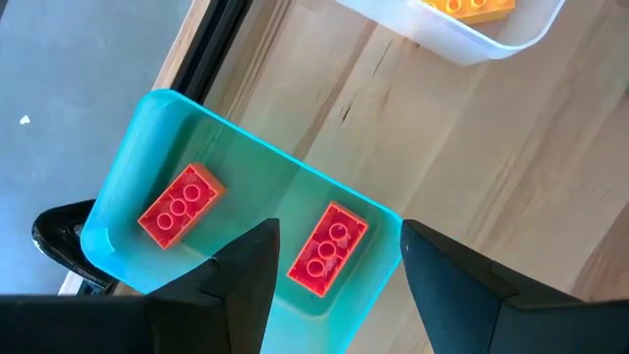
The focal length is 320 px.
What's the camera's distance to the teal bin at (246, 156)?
around 0.257 meters
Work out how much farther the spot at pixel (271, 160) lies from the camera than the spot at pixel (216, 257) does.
around 0.179 meters
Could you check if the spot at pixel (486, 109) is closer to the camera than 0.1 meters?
nope
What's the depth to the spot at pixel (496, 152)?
around 0.235 meters
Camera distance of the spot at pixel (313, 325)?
around 0.261 meters
